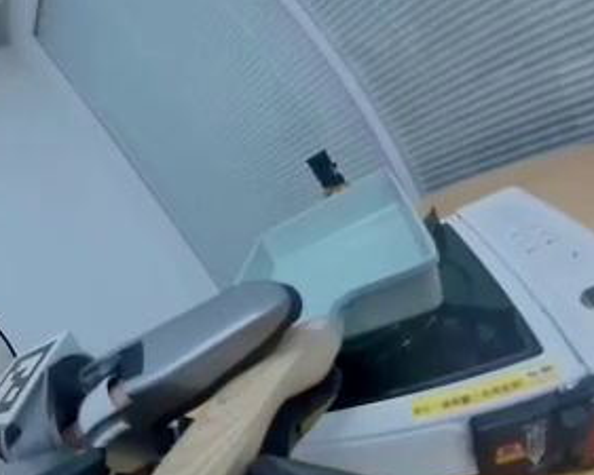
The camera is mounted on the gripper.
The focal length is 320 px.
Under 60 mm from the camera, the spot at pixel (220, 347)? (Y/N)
N
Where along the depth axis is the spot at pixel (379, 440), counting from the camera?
164 mm
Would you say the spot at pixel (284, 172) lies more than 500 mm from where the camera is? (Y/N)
Y
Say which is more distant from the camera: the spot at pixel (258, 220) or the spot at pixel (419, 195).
The spot at pixel (258, 220)
